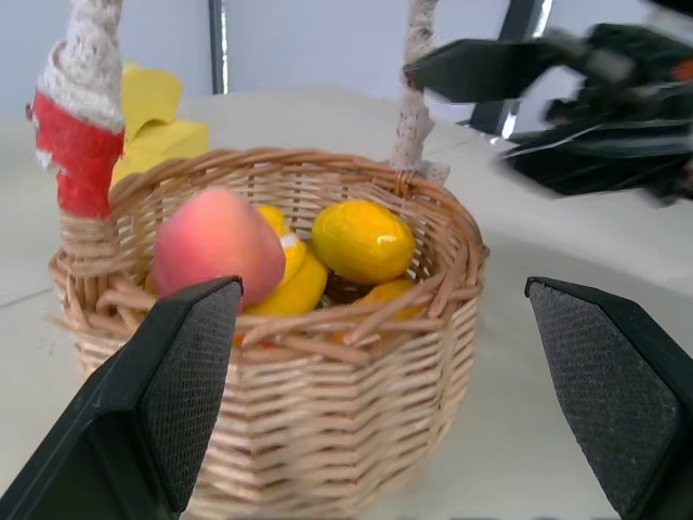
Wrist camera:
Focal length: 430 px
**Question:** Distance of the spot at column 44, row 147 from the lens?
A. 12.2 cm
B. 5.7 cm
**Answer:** A

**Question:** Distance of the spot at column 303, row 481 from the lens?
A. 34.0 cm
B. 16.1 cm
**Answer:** B

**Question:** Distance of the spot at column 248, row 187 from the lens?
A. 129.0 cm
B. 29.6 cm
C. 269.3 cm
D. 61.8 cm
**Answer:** B

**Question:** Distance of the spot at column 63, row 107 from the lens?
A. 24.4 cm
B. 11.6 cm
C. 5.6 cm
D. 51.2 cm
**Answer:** B

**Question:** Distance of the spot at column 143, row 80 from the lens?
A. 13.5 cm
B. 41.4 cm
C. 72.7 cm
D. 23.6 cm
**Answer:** B

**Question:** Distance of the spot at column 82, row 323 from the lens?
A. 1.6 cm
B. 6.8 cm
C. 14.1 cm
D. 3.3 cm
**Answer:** C

